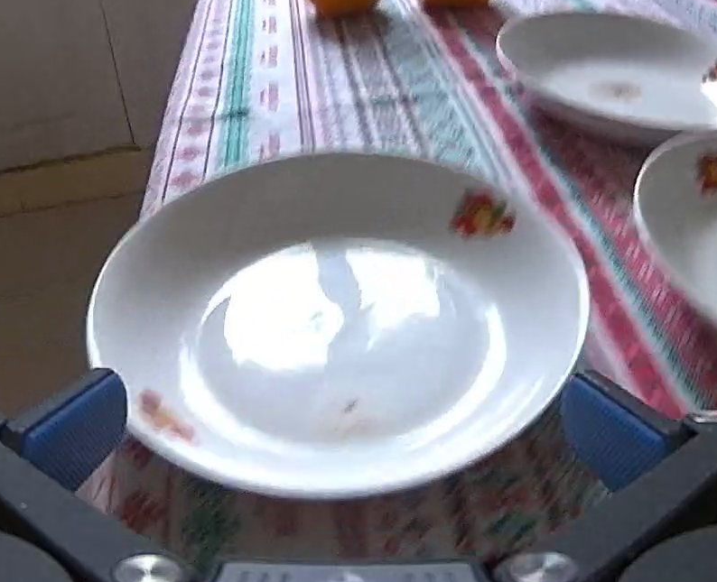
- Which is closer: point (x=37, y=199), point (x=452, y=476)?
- point (x=452, y=476)
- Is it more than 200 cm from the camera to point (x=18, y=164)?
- nope
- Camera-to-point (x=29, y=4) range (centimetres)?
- approx. 104.8 cm
